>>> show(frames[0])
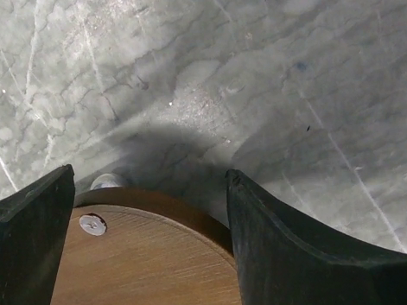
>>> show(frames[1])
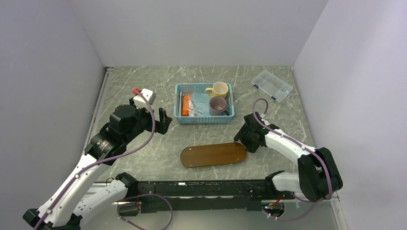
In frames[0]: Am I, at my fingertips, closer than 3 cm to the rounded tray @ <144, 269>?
no
